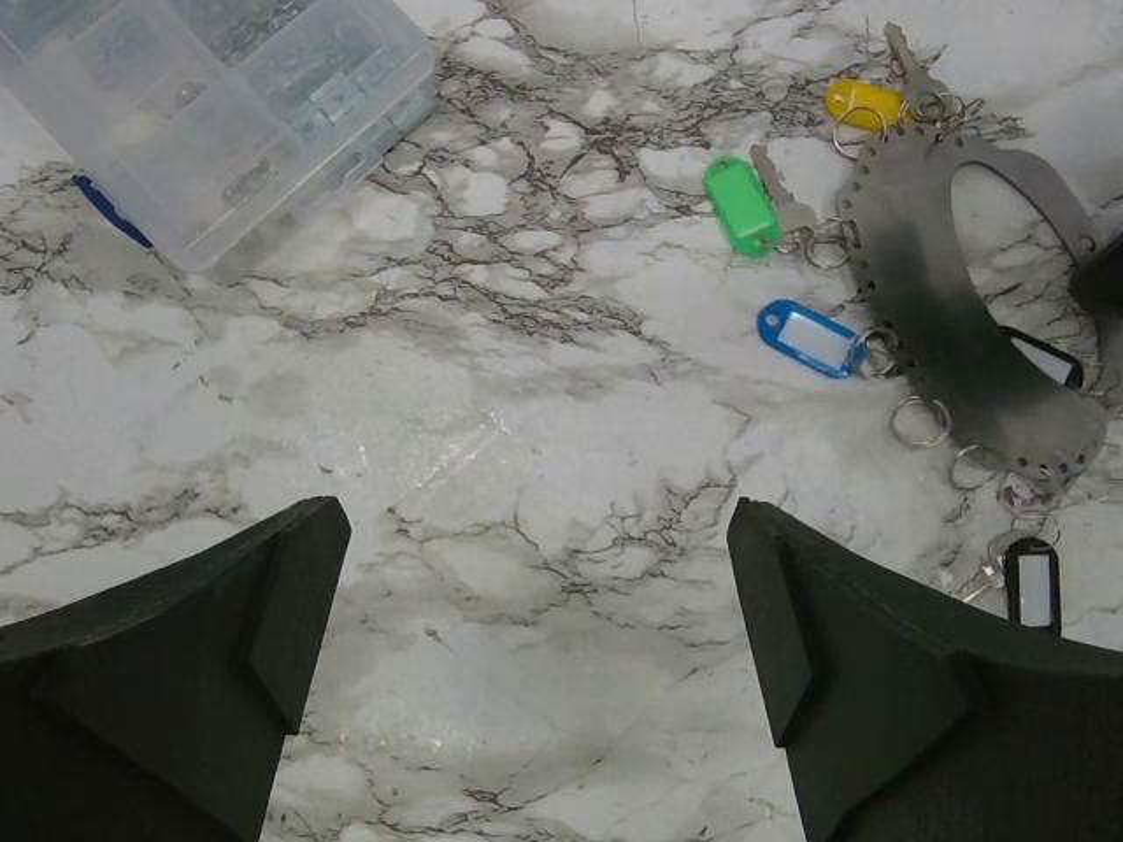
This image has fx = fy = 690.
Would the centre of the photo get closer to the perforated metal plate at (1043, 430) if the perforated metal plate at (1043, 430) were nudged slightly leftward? Yes
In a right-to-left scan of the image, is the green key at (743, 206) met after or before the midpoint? Before
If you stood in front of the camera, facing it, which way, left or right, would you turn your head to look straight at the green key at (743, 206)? Left
